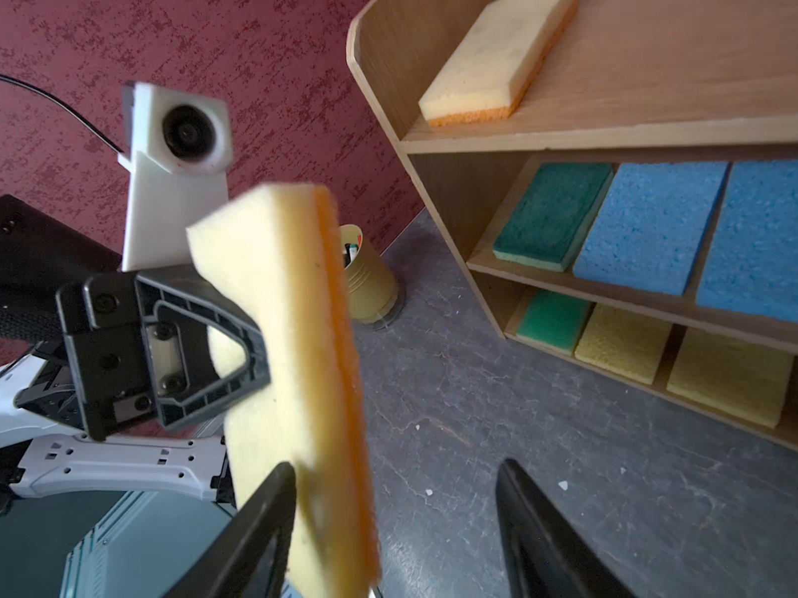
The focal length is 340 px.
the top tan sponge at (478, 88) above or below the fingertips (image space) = above
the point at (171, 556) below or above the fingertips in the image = below
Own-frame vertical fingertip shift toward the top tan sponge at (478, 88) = up
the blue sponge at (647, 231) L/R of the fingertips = right
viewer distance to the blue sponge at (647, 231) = 0.273 m
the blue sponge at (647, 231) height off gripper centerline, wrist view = up: 0.005 m
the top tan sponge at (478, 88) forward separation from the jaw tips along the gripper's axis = 0.181 m
